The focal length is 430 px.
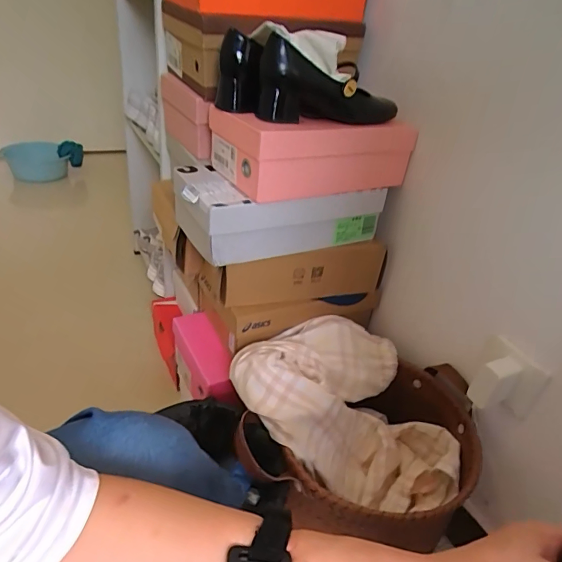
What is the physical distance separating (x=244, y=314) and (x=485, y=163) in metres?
0.558

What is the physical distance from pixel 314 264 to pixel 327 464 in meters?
0.317

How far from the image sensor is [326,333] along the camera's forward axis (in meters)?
0.732

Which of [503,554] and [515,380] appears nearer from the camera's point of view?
[503,554]

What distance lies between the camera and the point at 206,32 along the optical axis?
65.2 cm

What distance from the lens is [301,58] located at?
577 millimetres

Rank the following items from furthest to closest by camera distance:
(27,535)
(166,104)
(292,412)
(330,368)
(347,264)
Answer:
1. (166,104)
2. (347,264)
3. (330,368)
4. (292,412)
5. (27,535)

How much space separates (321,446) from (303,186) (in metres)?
0.372

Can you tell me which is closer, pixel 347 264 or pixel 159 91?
pixel 347 264

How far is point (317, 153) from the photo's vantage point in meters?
0.620

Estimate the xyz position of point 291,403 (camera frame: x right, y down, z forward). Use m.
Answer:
(0.015, 0.169, 0.590)

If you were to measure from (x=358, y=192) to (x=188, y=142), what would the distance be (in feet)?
1.066

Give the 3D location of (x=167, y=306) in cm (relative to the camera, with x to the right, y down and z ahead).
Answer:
(-28.6, 6.4, 108.0)

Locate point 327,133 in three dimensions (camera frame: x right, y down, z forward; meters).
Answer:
(0.068, -0.217, 0.625)

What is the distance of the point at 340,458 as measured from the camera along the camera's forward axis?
64.4 cm

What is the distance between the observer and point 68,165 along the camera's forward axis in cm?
223.8

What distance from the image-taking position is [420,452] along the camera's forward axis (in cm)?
73.4

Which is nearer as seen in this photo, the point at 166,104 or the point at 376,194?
the point at 376,194

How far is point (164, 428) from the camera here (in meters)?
0.353

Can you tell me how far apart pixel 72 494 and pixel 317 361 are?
0.489 m

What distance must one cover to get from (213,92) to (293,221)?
0.248 metres

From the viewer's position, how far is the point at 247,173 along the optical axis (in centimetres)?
61.5

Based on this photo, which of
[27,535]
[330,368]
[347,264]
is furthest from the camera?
[347,264]
